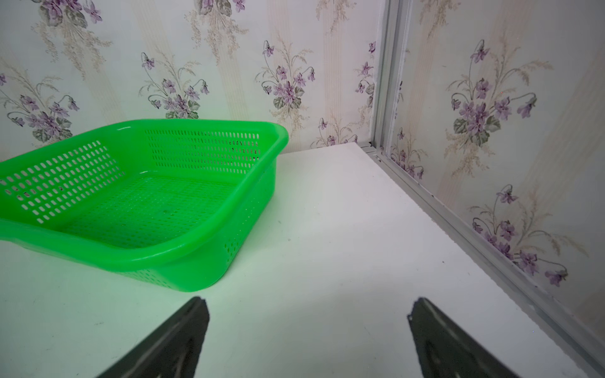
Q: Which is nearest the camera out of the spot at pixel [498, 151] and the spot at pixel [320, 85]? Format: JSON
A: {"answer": "spot at pixel [498, 151]"}
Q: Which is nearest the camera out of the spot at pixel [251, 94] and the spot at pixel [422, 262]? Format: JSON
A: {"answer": "spot at pixel [422, 262]"}
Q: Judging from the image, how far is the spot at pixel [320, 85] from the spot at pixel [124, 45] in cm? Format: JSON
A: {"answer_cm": 36.4}
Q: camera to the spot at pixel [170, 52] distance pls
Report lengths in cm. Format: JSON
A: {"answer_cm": 38.8}
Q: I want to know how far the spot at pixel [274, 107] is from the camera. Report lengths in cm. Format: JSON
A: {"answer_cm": 46.9}
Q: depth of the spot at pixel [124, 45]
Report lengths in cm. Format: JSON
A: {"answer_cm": 37.0}
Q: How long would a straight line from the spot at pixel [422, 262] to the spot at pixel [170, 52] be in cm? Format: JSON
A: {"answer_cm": 51.1}
